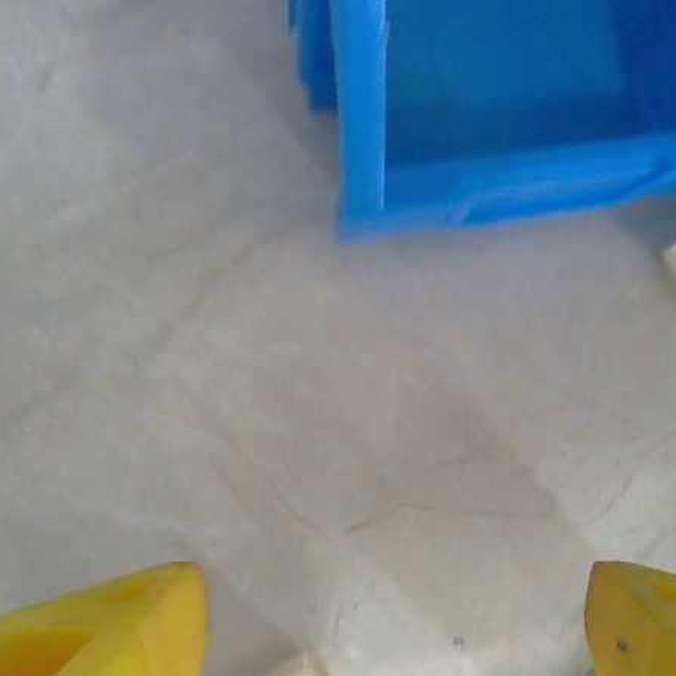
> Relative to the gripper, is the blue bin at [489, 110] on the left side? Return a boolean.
false
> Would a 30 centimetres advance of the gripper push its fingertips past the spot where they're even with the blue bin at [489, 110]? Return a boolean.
true
